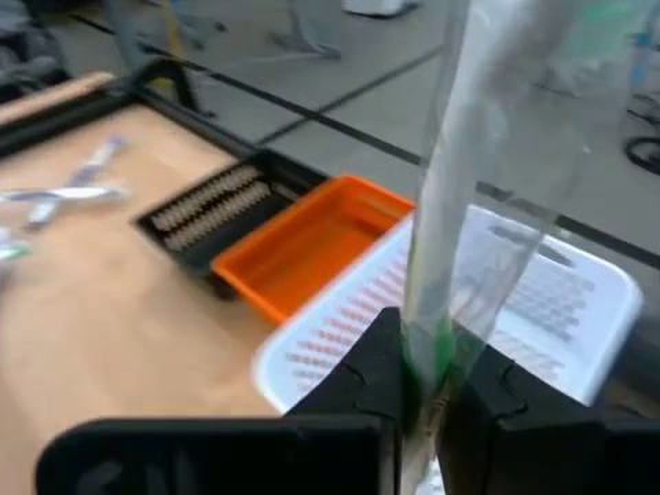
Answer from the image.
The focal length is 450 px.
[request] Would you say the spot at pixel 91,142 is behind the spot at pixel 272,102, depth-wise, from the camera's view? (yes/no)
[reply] no
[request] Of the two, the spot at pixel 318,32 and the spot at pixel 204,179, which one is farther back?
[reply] the spot at pixel 318,32
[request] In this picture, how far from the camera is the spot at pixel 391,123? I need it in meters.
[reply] 2.303 metres
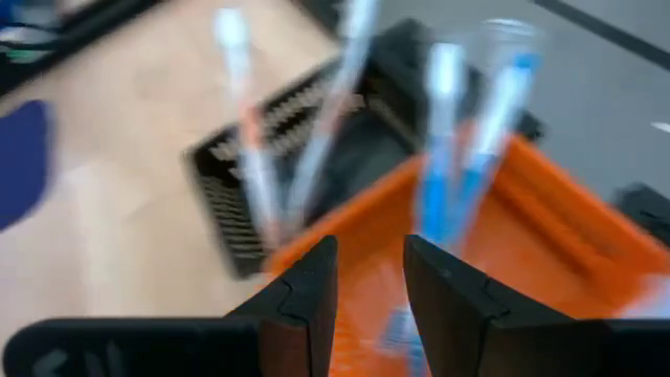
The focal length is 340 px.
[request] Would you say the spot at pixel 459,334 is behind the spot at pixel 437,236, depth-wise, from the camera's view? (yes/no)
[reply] no
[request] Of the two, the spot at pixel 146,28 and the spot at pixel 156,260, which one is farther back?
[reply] the spot at pixel 146,28
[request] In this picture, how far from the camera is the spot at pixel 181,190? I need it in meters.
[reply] 0.298 metres
